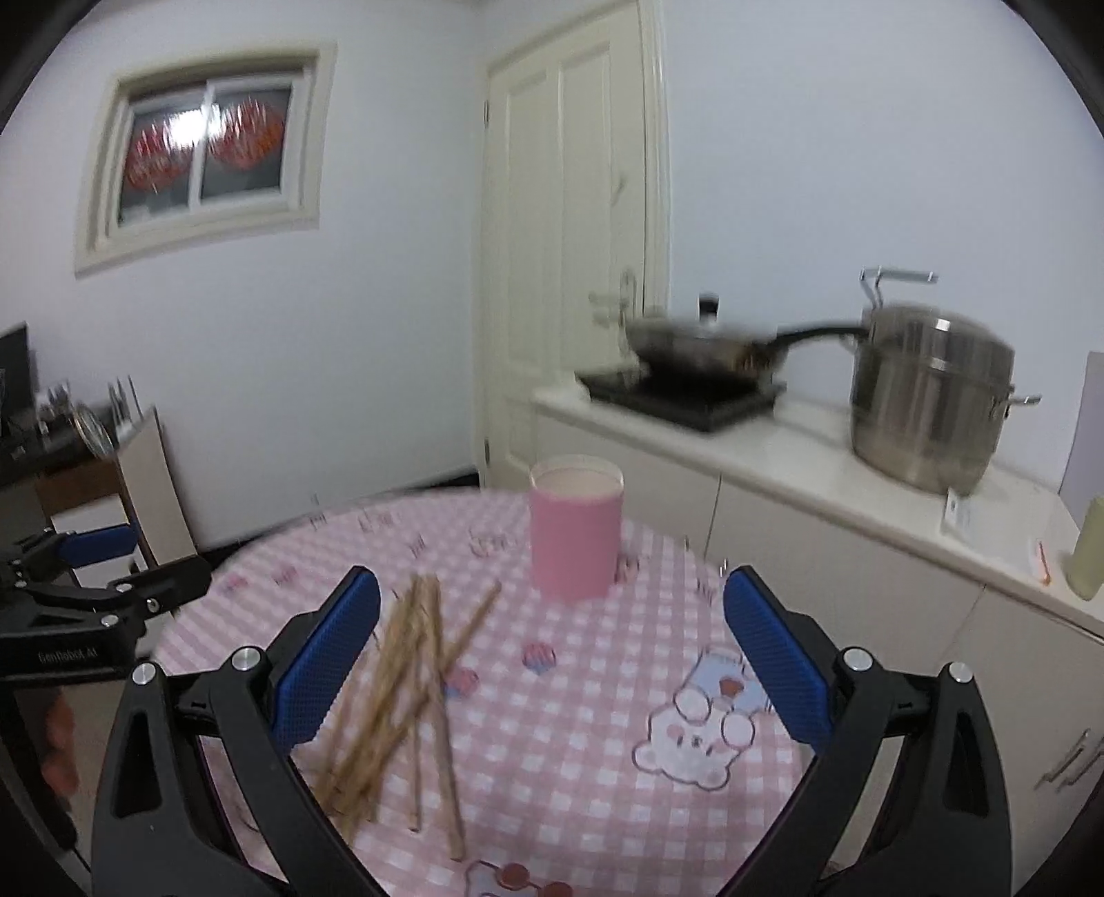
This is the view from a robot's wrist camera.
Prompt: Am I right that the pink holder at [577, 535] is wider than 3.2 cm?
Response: yes

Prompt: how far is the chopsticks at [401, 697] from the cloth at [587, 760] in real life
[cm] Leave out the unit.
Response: 13.8

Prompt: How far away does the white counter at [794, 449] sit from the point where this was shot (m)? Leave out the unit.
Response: 0.545

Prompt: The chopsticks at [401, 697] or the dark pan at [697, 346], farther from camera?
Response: dark pan

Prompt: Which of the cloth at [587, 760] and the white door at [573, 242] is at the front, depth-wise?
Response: cloth

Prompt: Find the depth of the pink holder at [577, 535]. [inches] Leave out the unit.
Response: 13.3

